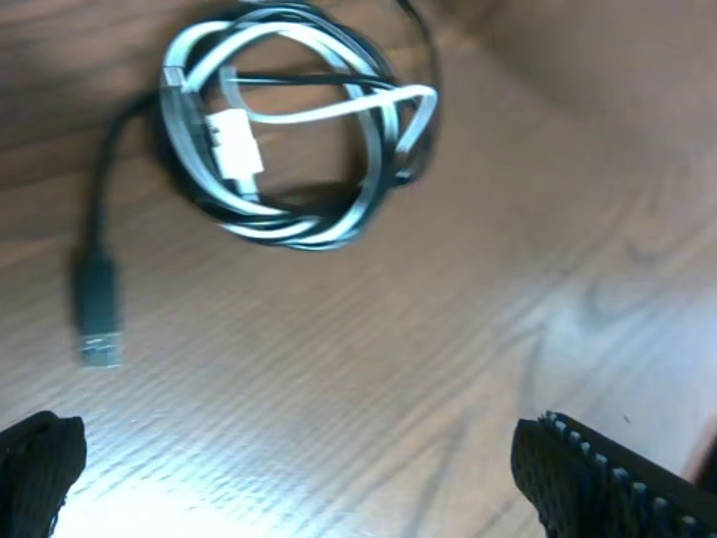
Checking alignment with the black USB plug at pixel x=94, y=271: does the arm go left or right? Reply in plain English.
The answer is left.
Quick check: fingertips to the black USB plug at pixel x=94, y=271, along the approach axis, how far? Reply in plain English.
I'd say 0.090 m.
